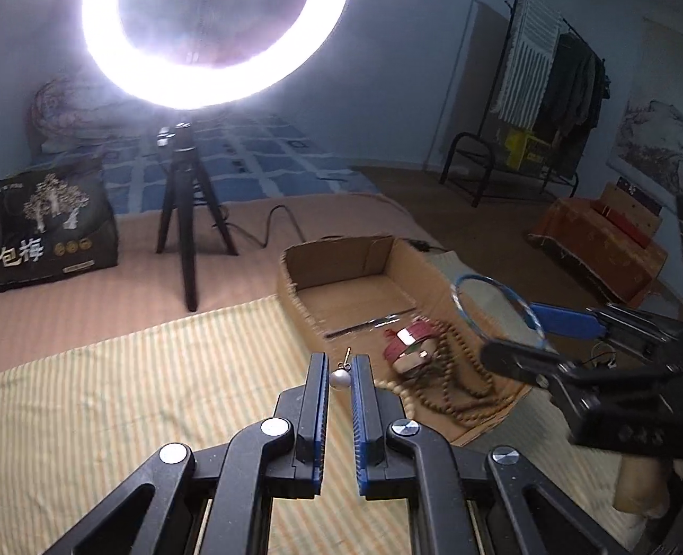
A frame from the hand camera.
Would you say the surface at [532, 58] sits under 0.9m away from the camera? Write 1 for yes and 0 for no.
0
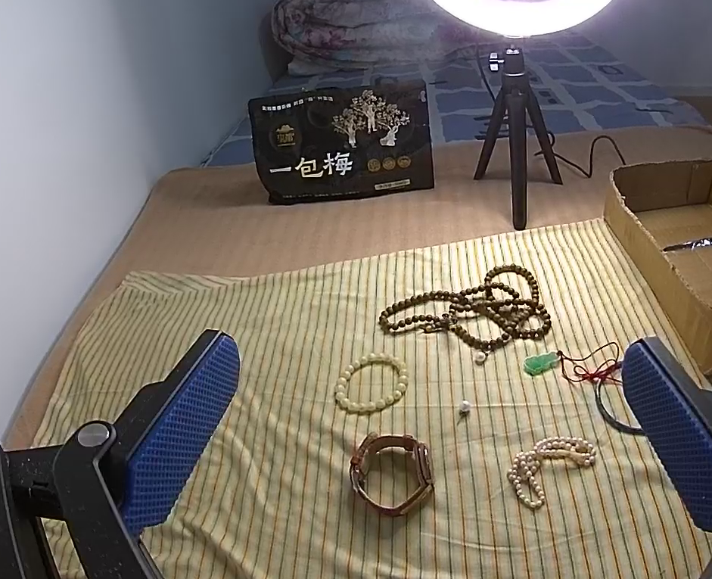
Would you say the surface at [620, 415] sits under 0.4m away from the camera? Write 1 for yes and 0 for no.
1
